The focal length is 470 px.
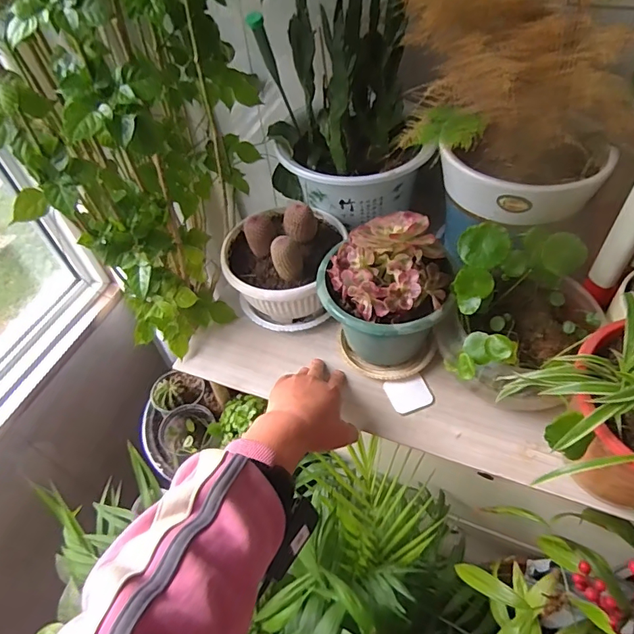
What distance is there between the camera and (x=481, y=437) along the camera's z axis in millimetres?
538

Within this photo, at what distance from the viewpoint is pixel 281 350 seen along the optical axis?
0.64 m

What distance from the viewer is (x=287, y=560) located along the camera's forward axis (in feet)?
1.25

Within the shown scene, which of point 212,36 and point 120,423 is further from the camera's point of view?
point 120,423

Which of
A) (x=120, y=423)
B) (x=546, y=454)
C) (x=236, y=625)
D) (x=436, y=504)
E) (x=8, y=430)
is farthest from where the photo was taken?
(x=120, y=423)

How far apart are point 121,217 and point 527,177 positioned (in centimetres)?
48.9

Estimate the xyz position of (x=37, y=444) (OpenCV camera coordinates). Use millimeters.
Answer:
(-606, 277, 1019)

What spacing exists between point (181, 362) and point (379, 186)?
1.184 feet

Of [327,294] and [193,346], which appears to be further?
[193,346]

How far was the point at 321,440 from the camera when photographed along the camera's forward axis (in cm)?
46.0

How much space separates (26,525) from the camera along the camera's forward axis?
3.551ft

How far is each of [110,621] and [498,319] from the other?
0.49m

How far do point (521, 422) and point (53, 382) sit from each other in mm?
902

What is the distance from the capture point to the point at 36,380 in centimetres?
94.9

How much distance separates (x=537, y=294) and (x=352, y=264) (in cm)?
24.3

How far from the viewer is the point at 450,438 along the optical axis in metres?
0.54

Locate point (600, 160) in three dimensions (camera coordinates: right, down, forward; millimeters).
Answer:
(338, -186, 554)

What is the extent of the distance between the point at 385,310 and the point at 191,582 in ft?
1.04

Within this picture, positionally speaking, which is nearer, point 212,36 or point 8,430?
point 212,36

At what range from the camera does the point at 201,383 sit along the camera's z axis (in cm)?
96.5

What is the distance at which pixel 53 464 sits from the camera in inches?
42.60

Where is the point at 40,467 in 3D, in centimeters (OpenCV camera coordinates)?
(-61.6, 33.7, 104.6)

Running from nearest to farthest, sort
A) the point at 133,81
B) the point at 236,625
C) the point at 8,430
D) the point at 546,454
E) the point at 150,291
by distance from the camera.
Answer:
1. the point at 236,625
2. the point at 133,81
3. the point at 546,454
4. the point at 150,291
5. the point at 8,430
